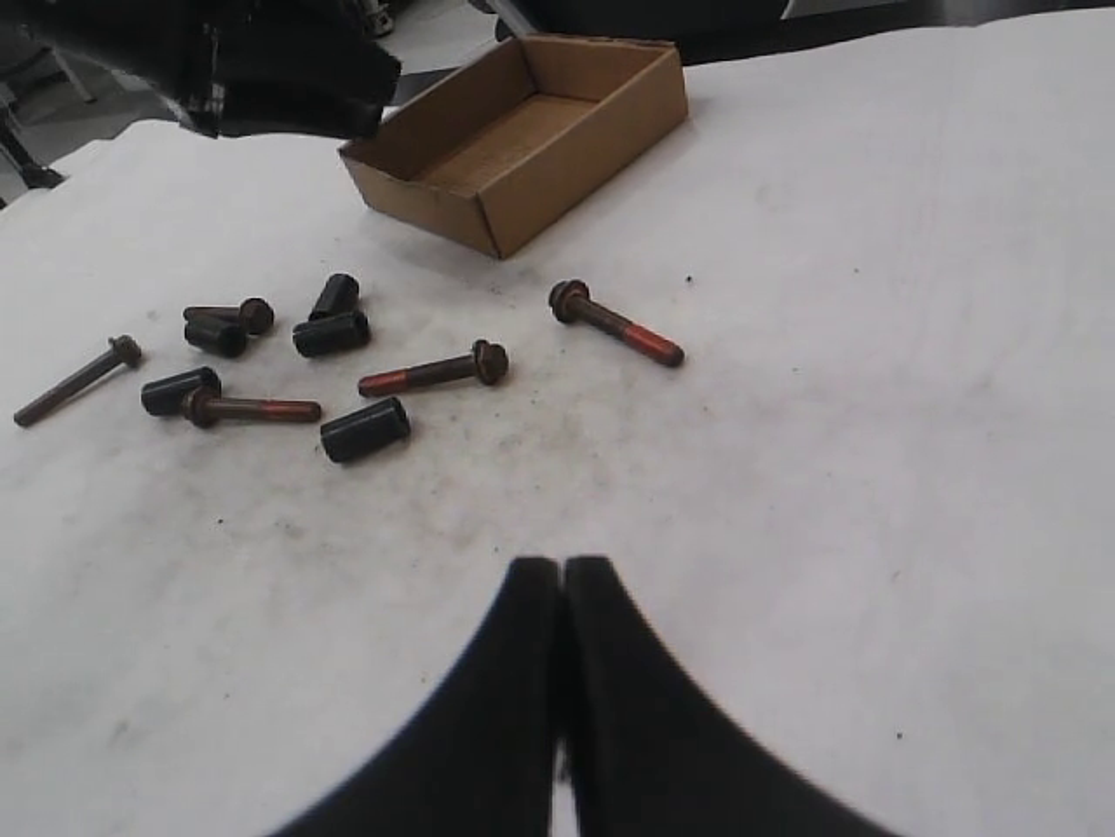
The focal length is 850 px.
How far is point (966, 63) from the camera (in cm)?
45.6
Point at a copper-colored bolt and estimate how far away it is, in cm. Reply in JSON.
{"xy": [485, 365], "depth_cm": 36.6}
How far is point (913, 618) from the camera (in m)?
0.244
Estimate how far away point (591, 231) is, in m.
0.440
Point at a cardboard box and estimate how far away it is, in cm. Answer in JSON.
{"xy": [516, 138], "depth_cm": 54.9}
